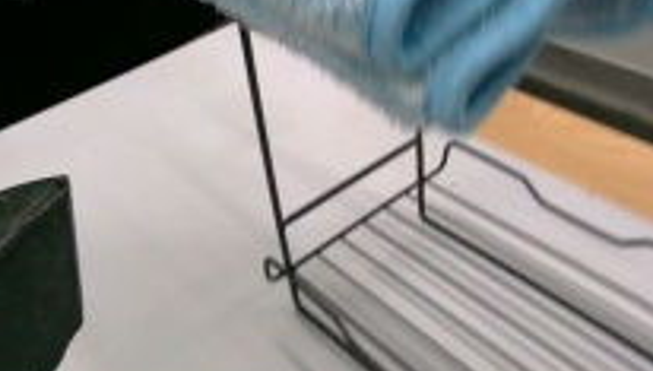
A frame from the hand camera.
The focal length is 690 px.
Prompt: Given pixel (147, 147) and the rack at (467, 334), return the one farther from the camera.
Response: pixel (147, 147)

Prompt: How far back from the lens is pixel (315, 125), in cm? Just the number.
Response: 54.6

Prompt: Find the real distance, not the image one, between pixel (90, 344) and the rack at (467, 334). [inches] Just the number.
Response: 8.4

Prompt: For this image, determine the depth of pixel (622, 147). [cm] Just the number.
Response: 51.5

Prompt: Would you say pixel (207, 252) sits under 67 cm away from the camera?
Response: yes

